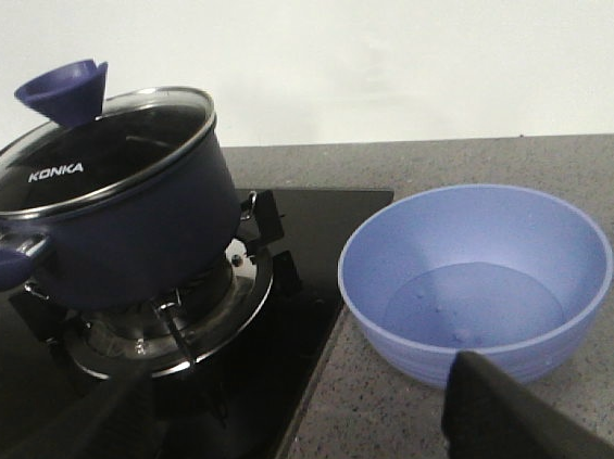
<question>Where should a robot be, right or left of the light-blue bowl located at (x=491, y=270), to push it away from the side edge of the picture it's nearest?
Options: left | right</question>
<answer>right</answer>
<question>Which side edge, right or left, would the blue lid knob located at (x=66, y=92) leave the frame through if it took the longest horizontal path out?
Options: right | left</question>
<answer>right</answer>
